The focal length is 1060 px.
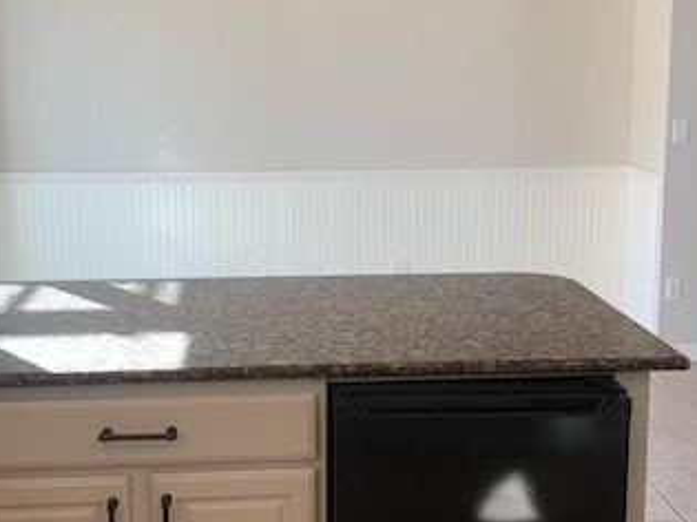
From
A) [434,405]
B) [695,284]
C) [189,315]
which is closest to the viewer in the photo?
[434,405]

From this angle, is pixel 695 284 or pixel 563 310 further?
pixel 695 284

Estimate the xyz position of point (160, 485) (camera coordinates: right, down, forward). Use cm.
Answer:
(-36, 43, 204)

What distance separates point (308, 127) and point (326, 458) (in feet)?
11.8

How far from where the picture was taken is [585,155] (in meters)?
5.61

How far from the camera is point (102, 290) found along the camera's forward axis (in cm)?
264

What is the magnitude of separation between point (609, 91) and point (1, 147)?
3.16 meters

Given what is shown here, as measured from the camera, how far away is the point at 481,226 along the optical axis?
562cm

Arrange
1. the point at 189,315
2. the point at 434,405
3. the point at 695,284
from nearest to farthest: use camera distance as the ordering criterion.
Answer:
the point at 434,405 → the point at 189,315 → the point at 695,284

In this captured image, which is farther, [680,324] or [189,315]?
[680,324]

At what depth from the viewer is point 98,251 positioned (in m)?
5.49

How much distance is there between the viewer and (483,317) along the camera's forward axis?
2350 millimetres

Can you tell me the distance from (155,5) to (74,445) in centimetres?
372

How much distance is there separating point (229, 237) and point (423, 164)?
1091 millimetres

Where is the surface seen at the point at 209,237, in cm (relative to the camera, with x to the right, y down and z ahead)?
(-73, -12, 552)

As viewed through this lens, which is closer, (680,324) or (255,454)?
(255,454)

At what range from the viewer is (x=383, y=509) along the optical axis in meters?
2.00

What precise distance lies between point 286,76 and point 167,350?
351 cm

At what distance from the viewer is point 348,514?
200 centimetres

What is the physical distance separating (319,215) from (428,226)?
1.89ft

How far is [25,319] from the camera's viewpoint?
236cm

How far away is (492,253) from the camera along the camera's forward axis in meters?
5.65

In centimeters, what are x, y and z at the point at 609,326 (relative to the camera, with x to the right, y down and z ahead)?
(55, 14, 225)
